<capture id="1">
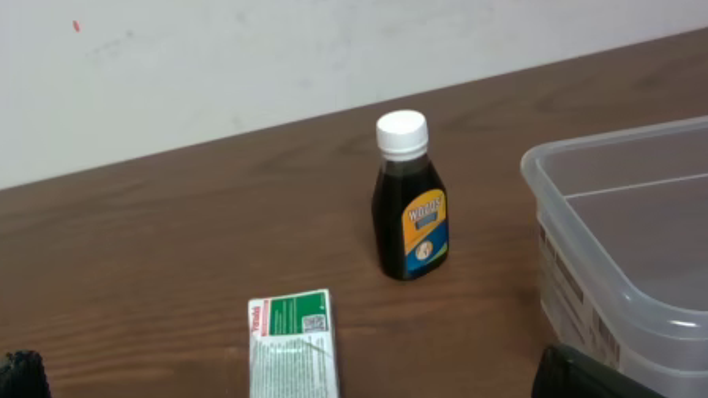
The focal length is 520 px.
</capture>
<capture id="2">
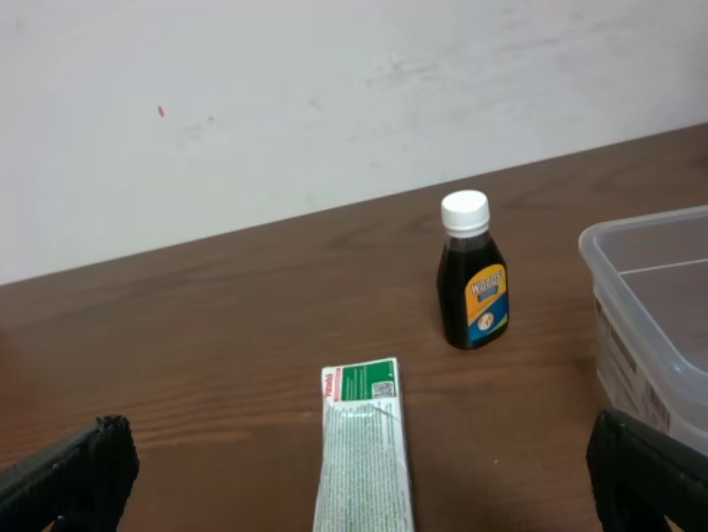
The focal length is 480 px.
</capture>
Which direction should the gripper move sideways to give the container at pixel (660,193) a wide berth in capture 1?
left
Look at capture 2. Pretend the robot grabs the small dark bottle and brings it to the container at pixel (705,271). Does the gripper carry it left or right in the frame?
right
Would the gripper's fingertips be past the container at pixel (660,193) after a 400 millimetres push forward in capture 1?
yes
